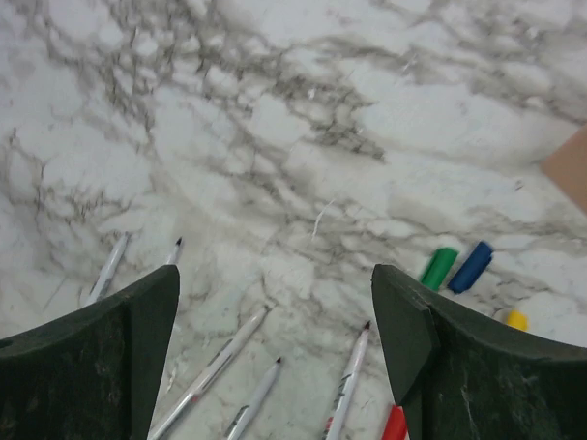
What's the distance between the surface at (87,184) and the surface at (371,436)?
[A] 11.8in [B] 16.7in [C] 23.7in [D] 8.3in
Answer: A
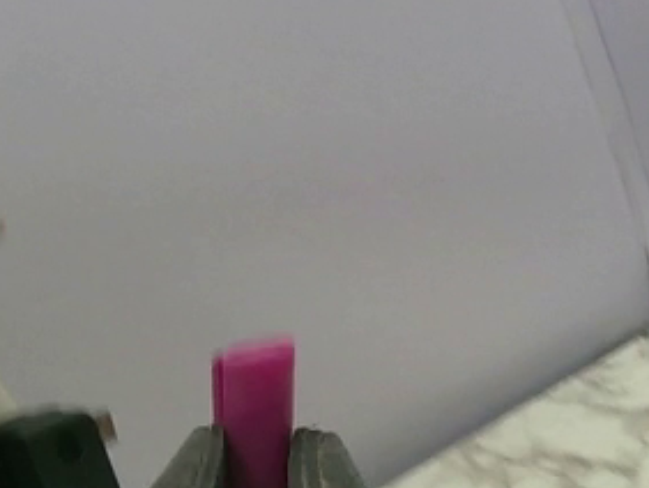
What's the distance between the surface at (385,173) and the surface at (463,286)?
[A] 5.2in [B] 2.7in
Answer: A
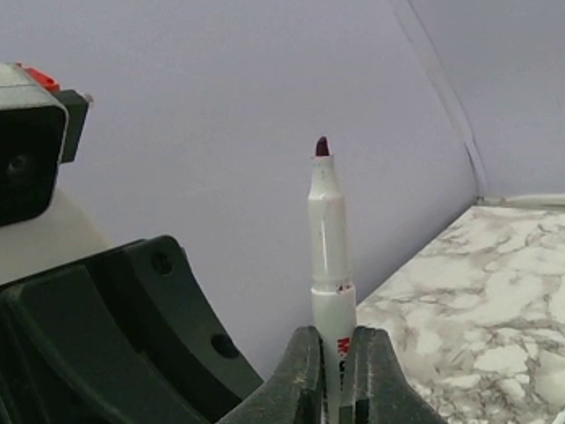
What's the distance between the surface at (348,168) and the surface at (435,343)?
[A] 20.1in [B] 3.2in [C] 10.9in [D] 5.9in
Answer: C
